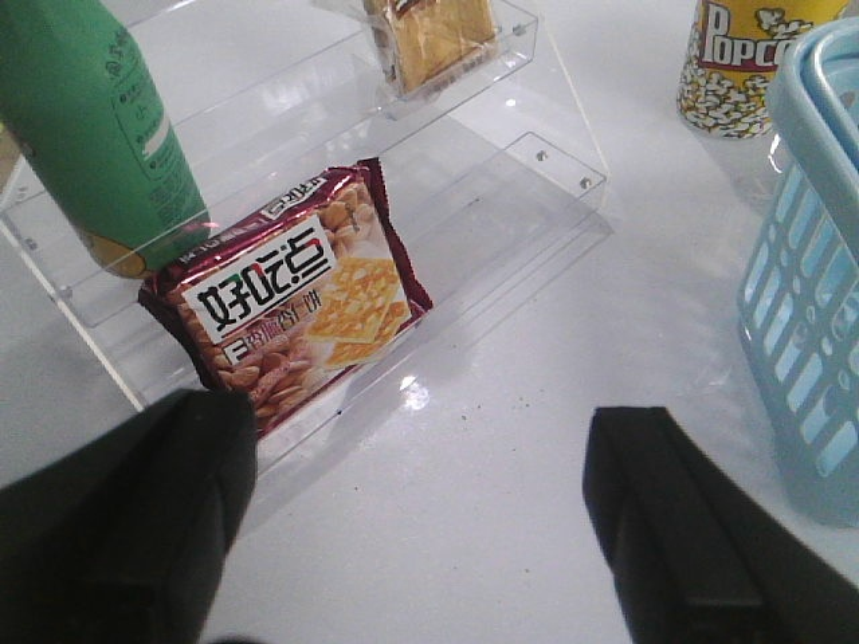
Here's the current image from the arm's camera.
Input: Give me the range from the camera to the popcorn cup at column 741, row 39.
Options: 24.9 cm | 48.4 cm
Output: 48.4 cm
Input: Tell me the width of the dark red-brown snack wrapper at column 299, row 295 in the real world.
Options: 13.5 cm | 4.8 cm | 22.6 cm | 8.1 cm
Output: 13.5 cm
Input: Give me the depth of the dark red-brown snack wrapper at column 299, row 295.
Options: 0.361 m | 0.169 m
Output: 0.361 m
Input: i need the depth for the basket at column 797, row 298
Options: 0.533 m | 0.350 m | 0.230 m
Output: 0.350 m
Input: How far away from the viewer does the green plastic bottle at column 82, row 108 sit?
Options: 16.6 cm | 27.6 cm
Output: 27.6 cm
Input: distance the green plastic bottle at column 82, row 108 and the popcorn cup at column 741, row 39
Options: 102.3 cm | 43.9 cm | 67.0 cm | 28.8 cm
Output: 43.9 cm
